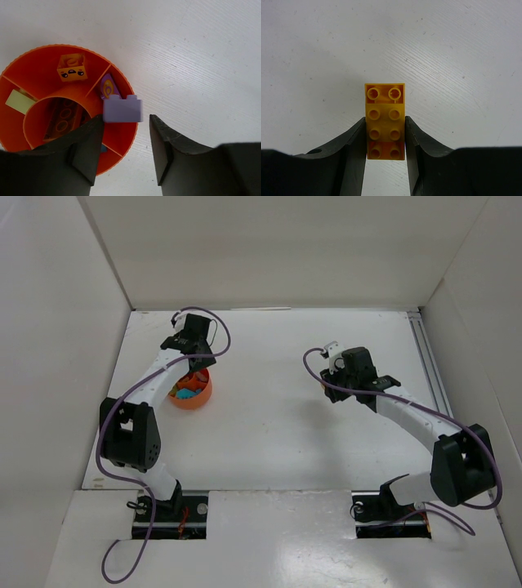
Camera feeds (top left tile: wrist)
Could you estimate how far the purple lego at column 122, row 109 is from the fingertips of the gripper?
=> 23 millimetres
